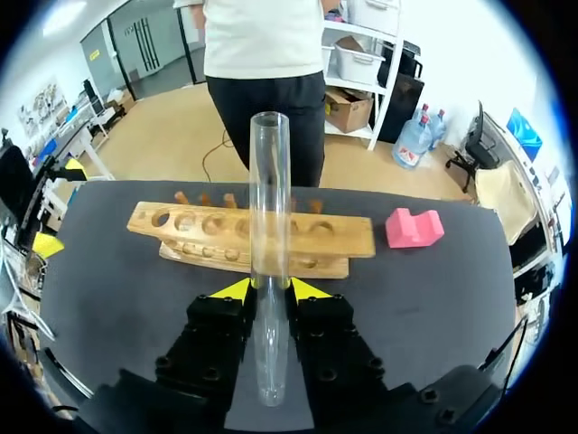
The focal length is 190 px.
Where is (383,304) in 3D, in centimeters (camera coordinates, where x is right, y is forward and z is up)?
(12.9, 18.6, -11.4)

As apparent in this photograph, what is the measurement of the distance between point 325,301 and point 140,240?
28.2 cm

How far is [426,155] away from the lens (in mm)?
1416

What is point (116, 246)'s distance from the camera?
23.0 cm

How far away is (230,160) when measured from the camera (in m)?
1.428

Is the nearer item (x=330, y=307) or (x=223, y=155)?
(x=330, y=307)

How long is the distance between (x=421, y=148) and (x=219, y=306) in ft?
5.344

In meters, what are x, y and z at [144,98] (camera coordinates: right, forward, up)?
(-2.593, 2.585, 2.212)

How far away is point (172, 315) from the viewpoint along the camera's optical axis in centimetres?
18.4

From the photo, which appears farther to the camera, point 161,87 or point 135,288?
point 161,87

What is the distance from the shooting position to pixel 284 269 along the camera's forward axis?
10.1 cm

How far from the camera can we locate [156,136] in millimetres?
1711

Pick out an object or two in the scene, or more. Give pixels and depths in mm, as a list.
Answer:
- pink block (414,227): 205 mm
- rack (207,231): 153 mm
- test tube (270,199): 101 mm

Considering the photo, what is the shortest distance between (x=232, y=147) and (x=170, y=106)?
5.348 ft

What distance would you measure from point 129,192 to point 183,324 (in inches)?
10.61

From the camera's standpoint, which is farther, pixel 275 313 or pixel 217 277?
pixel 217 277

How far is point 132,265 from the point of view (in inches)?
8.49

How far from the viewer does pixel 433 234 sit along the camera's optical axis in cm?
19.5
